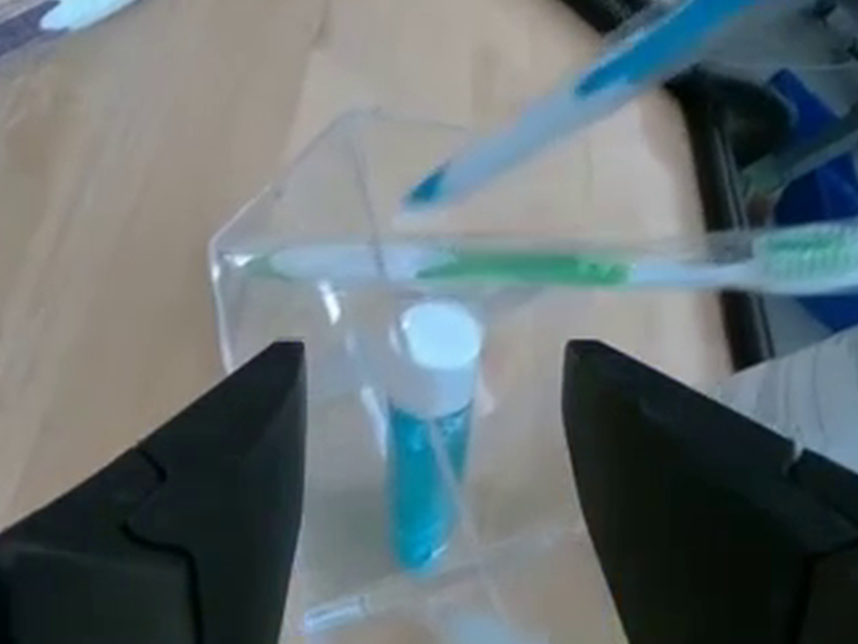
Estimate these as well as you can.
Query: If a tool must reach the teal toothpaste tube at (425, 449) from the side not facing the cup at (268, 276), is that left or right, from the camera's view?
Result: right
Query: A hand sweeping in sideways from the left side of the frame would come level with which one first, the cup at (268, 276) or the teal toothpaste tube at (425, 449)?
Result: the cup
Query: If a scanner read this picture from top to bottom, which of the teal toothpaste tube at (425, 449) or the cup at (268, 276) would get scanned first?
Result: the cup
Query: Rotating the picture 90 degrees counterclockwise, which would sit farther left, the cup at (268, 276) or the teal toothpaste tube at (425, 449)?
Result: the cup
